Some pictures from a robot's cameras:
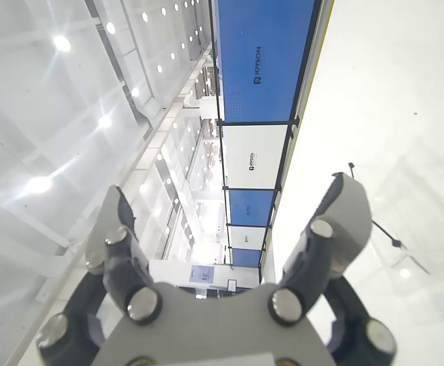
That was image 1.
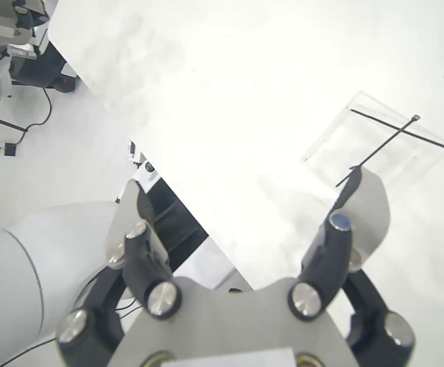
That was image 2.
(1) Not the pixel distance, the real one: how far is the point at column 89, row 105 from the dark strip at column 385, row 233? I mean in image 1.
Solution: Approx. 4.00 meters.
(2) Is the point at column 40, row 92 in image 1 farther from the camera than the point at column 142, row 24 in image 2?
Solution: Yes.
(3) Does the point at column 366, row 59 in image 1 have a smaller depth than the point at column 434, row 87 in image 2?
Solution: No.
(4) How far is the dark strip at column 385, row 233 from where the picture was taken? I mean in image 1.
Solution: Approx. 0.19 meters.
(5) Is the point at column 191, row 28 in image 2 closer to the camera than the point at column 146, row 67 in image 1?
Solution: Yes.
